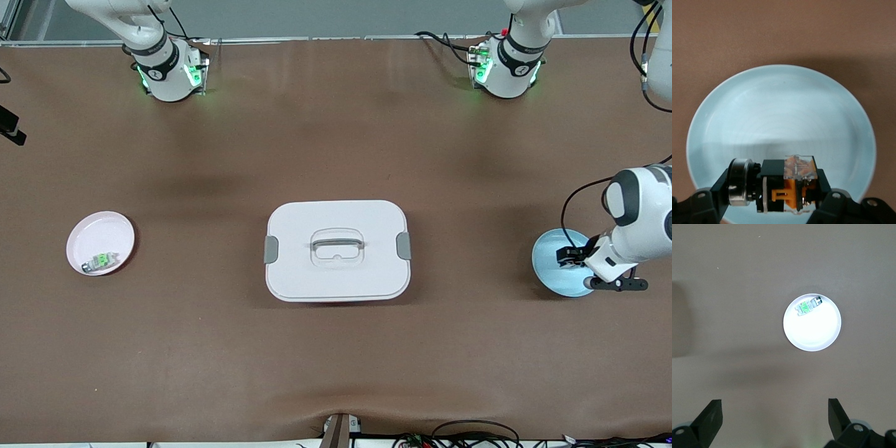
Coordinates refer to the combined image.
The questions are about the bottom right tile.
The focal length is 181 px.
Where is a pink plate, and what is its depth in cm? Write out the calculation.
Pixel: (812, 323)
Endpoints: (783, 322), (841, 322)
Apparent size = 841 - 783 = 58 px
Physical size ≈ 18.5 cm
Depth = focal length × physical size / apparent size = 181 × 18.5 / 58 = 57.7 cm
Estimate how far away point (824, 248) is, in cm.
56.3
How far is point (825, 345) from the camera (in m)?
0.586
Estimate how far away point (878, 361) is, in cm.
60.1
